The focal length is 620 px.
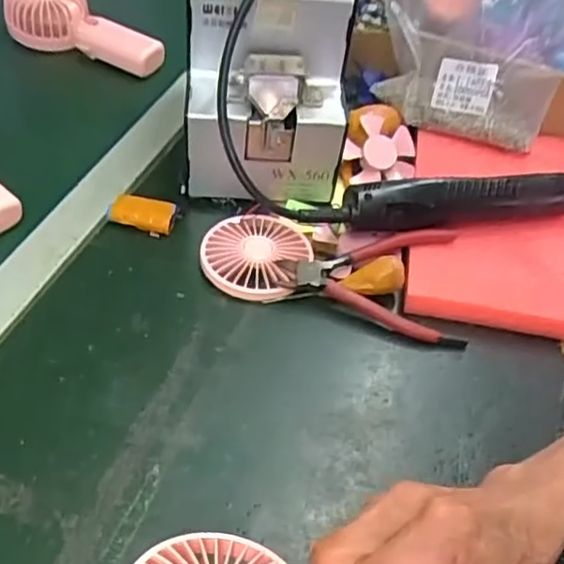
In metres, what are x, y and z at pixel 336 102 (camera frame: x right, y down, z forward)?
(0.042, -0.136, 0.528)

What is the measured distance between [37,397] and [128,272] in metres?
0.128

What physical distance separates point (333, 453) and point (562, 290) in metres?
0.231

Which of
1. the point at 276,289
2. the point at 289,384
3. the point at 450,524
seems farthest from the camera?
the point at 276,289

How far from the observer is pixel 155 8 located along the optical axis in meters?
1.244

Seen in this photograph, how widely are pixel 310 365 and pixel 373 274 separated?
88 millimetres

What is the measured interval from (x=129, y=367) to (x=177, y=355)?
0.034 metres

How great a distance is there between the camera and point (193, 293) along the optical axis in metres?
0.476

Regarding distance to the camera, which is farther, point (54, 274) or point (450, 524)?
point (54, 274)

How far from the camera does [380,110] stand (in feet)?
1.976

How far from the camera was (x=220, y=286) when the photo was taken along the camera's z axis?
478 millimetres

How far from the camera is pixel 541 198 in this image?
534 millimetres

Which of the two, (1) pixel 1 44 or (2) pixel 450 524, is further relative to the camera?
(1) pixel 1 44

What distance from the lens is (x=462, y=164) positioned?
0.617m

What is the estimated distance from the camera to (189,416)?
1.310 feet

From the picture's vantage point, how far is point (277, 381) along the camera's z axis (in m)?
0.424

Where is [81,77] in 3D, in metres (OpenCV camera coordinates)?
(-0.219, -0.214, 0.707)

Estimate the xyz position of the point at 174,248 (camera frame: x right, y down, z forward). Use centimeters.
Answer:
(-8.8, -2.4, 51.1)

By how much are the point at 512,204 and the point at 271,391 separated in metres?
0.254

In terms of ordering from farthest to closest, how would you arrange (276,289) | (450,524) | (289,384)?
1. (276,289)
2. (289,384)
3. (450,524)

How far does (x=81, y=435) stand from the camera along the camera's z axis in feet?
1.242

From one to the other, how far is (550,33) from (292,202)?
273 mm

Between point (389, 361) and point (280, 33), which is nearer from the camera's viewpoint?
point (389, 361)
